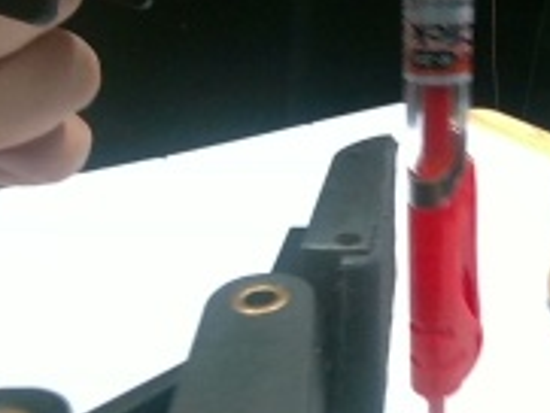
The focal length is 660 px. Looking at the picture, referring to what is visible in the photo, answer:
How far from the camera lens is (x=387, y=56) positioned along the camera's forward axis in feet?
4.826

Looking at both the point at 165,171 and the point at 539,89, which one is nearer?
the point at 165,171

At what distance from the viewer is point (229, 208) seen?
415 millimetres

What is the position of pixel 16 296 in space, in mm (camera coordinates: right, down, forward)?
(-115, 40, 336)

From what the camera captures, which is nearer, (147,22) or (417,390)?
(417,390)

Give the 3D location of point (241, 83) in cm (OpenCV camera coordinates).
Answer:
(-6.1, -24.1, 131.3)

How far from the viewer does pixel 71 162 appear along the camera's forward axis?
0.182 m

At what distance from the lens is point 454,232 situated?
0.124 m

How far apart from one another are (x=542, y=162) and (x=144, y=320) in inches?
13.01

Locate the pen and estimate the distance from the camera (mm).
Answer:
(436, 241), 124 mm

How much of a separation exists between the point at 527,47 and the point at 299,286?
148.9 cm

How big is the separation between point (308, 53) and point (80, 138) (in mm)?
1222

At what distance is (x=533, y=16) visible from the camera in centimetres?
136.4

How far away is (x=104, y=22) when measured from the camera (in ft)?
3.698

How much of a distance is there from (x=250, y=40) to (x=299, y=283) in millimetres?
1258

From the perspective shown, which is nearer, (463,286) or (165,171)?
(463,286)

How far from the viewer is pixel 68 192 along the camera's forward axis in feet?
1.394

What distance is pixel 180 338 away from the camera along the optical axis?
0.309m
